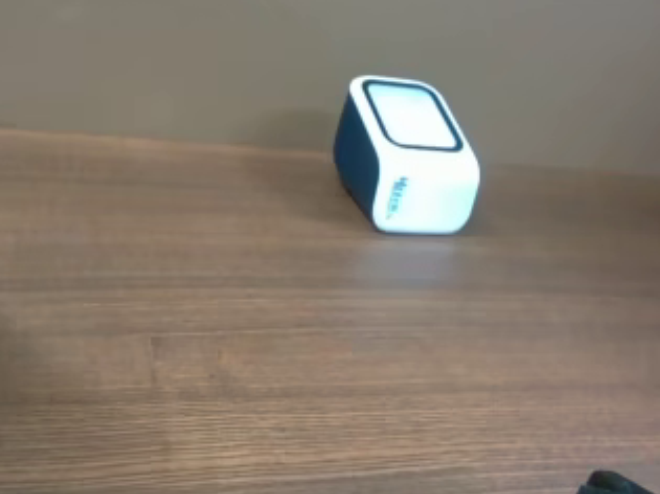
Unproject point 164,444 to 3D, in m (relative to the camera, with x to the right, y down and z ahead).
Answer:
(-0.077, 0.092, 0.305)

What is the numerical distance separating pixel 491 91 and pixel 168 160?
1.080ft

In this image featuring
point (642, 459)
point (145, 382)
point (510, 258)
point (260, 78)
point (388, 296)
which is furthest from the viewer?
point (260, 78)

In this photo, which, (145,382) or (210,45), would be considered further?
(210,45)

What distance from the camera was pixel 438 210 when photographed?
1.823 feet

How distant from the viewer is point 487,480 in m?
0.345

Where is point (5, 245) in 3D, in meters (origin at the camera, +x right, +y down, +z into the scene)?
(-0.205, -0.001, 0.404)

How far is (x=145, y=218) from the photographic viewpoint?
0.476 meters

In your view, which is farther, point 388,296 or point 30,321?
point 388,296

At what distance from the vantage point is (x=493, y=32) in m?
0.668

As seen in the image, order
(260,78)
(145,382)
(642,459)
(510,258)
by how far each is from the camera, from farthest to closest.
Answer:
(260,78), (510,258), (642,459), (145,382)

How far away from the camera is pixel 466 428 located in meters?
0.375

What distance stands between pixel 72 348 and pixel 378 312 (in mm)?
198

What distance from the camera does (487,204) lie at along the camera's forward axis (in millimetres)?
653

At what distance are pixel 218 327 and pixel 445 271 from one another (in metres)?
0.198

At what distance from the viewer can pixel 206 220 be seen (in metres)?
0.498

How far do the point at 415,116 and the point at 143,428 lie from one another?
1.185ft

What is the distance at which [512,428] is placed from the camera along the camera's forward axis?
38.6 cm

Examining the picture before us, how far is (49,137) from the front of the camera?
551mm

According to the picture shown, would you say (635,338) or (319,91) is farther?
(319,91)

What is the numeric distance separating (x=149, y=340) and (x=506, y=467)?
0.197 m

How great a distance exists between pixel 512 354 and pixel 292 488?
0.645 ft

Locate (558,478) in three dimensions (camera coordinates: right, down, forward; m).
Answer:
(0.114, 0.118, 0.361)
